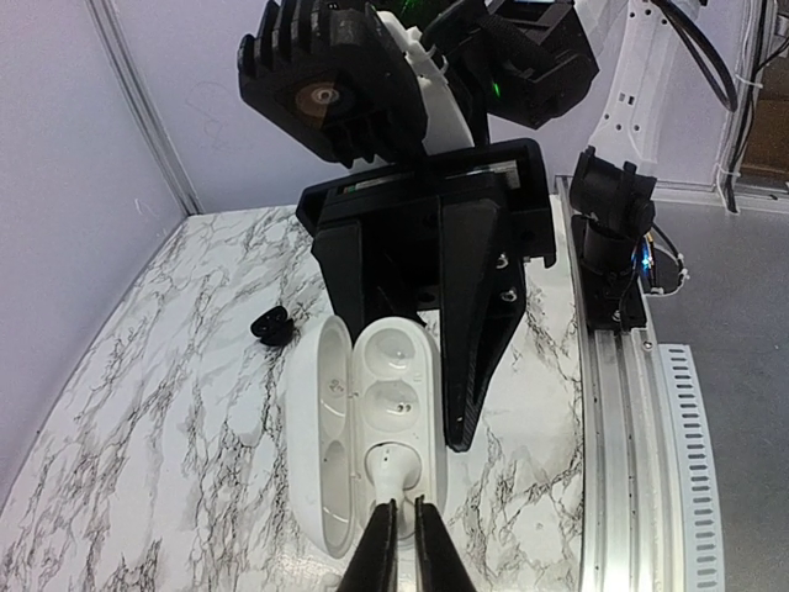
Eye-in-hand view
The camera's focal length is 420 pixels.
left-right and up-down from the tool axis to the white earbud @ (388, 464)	0.4 centimeters to the left, then 0.6 centimeters up
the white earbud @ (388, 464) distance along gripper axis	1.5 centimeters
